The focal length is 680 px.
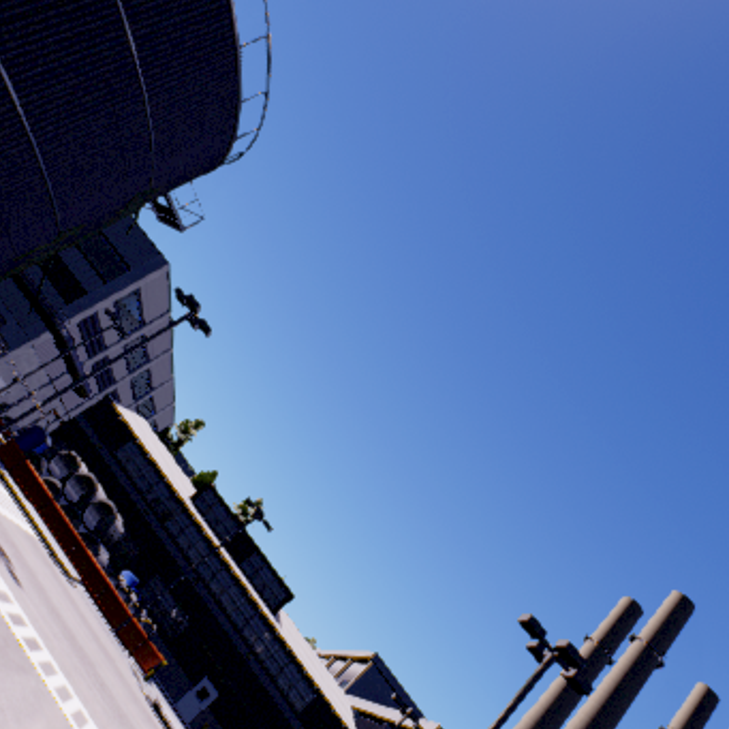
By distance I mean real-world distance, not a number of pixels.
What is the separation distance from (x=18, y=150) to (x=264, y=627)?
41.3m

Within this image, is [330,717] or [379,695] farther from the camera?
[379,695]

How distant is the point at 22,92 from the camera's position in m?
15.4

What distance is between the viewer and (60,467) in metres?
48.1

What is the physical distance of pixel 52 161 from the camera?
1722cm

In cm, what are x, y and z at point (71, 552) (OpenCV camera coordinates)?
(-1671, 1029, 4091)

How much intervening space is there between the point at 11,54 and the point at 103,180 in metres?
4.77

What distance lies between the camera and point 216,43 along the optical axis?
18.0 meters

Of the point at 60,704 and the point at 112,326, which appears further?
the point at 112,326

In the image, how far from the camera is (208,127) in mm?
20359

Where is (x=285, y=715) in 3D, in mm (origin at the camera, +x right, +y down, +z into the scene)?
(-5247, 22748, 48877)

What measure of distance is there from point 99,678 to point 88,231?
1522cm

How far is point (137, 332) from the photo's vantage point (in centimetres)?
5374

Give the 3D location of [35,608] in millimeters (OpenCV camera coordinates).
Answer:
(-9813, 7018, 21595)

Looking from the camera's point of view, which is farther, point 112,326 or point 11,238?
point 112,326

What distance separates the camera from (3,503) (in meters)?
31.1

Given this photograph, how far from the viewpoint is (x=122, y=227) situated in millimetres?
47766

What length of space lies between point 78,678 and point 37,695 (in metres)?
6.46

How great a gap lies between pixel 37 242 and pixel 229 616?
36.5 meters

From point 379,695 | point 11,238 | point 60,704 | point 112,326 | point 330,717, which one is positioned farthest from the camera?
point 379,695

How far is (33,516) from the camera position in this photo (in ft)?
123

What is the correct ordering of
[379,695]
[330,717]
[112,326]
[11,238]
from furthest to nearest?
[379,695], [330,717], [112,326], [11,238]

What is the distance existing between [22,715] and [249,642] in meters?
38.9
